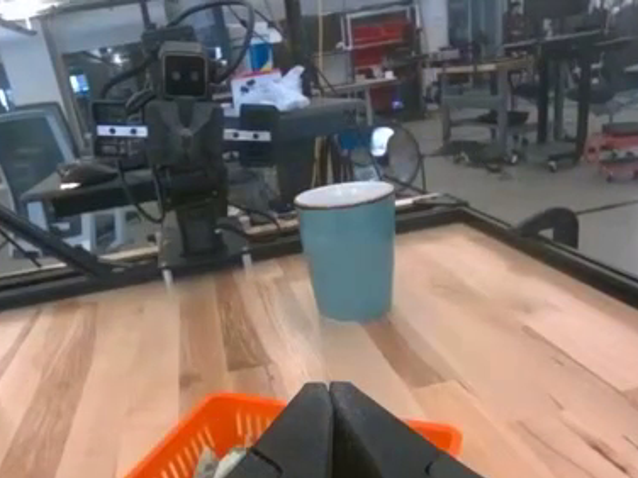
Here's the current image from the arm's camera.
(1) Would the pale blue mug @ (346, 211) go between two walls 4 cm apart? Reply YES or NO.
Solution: NO
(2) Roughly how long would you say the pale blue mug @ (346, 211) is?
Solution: around 13.1 cm
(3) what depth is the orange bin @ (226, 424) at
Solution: around 34.1 cm
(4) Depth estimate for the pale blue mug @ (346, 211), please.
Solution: around 48.9 cm
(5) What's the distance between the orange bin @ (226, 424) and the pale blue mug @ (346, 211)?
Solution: around 23.6 cm
